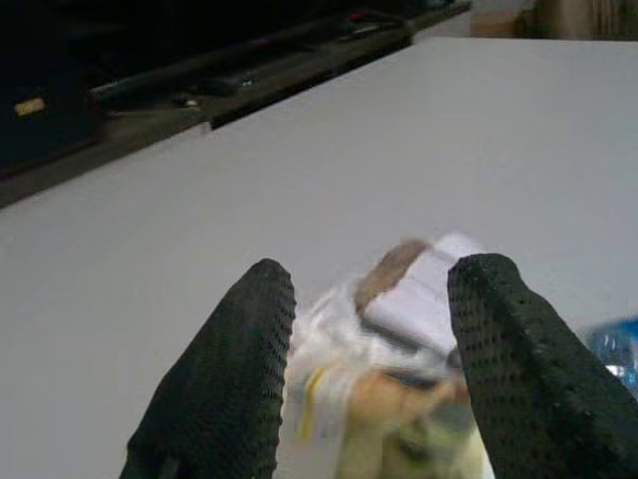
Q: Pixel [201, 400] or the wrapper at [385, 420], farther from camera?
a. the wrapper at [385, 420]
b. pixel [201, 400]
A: a
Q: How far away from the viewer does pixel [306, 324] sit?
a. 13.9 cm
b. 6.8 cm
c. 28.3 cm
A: c
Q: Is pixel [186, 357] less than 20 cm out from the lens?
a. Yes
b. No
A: a
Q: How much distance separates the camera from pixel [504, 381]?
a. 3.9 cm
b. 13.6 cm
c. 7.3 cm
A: c
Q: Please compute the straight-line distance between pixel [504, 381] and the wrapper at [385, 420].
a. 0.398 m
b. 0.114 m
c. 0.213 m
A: b
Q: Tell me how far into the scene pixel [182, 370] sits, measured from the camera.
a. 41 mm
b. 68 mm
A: b
